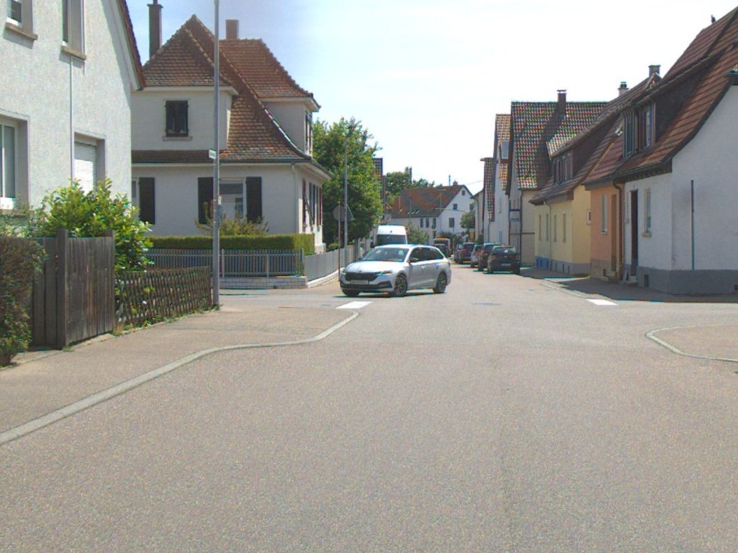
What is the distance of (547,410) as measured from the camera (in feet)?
34.5

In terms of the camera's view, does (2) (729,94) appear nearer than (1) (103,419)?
No

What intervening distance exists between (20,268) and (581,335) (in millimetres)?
10247

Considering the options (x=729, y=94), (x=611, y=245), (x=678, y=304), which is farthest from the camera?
(x=611, y=245)

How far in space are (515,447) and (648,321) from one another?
15.1m

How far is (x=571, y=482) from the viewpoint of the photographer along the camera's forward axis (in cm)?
733

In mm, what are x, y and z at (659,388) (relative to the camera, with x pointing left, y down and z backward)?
(-3204, 1180, -12310)

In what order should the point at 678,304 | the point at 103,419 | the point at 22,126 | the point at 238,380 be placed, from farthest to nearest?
1. the point at 678,304
2. the point at 22,126
3. the point at 238,380
4. the point at 103,419

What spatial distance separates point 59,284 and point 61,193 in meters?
3.78

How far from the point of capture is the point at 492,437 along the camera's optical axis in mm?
8895

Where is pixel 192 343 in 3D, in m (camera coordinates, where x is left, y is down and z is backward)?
(2.49, 0.91, -16.27)

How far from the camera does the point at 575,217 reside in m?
53.3

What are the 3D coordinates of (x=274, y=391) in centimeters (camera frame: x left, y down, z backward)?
(96, 113, -1171)

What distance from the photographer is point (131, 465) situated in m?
7.97

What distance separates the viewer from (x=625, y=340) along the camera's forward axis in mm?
19000

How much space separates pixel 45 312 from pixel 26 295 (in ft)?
6.03

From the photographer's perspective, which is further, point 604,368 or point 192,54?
point 192,54

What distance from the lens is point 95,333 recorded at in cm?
1605

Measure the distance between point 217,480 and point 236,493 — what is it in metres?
0.32

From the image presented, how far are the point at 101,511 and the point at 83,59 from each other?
15485 mm

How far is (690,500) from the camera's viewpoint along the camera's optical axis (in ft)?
22.5

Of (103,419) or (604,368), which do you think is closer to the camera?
(103,419)

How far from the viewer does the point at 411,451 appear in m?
8.41
